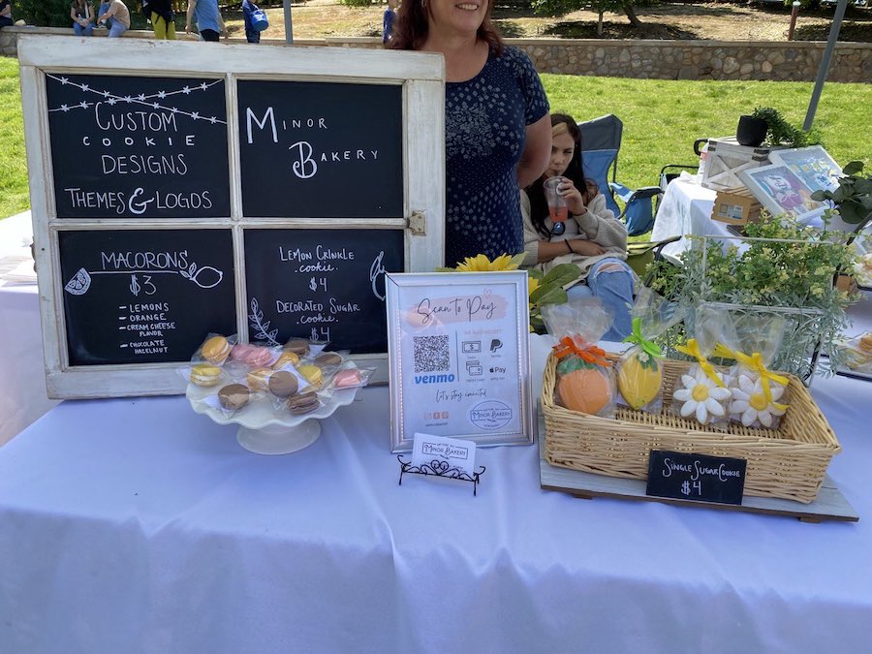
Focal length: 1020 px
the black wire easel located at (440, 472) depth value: 153.1 cm
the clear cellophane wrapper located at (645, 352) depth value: 158.3 cm
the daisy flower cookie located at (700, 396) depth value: 155.6 cm
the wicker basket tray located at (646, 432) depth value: 146.7 cm
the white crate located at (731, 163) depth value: 374.3 cm
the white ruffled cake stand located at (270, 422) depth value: 151.9 cm
